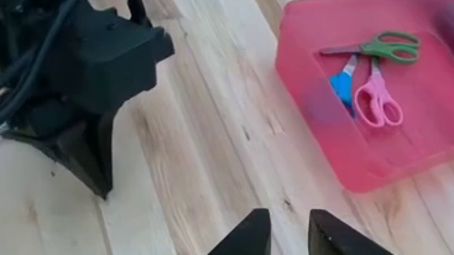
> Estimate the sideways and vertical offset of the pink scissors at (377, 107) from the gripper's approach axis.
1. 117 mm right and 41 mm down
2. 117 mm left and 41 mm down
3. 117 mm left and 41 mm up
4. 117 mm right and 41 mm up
1.
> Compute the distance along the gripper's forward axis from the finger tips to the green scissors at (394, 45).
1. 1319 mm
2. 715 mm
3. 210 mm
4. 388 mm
4.
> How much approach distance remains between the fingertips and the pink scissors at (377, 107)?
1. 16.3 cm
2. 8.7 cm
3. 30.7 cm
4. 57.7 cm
3.
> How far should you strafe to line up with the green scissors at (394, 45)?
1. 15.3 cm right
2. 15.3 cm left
1.
